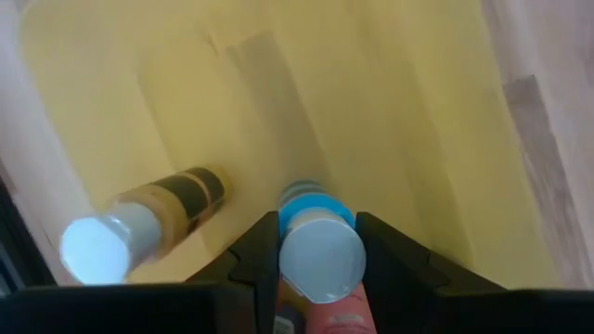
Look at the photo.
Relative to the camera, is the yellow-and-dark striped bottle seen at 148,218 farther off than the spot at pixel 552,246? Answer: no
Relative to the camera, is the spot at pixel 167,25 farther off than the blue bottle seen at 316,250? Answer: yes
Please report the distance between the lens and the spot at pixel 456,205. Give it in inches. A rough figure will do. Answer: Maybe 7 in.
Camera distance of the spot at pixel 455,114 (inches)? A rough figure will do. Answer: Approximately 7 in.
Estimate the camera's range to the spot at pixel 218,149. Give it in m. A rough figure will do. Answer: I'd estimate 0.20 m.
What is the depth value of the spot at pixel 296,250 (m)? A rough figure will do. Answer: I'd estimate 0.09 m.
